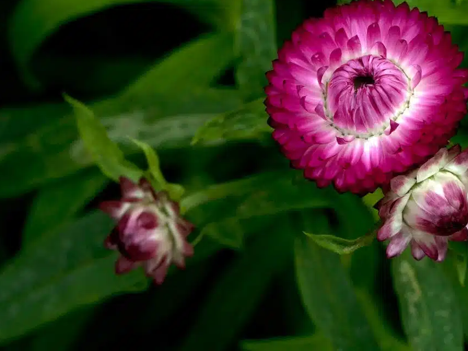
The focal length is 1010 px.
true distance the inner petal whorl at (366, 95) to the flower bud at (436, 204): 2.9 cm
estimated depth of the inner petal whorl at (366, 95): 23.0 cm
farther from viewpoint the layered petal rosette at (365, 93) vs the surface at (100, 276): the surface at (100, 276)
proximity winner the flower bud at (436, 204) vs the surface at (200, 163): the flower bud at (436, 204)
farther of the surface at (415, 194) and the surface at (132, 25): the surface at (132, 25)
estimated 3D distance, the surface at (200, 163) to the layered petal rosette at (365, 93): 11.4 cm
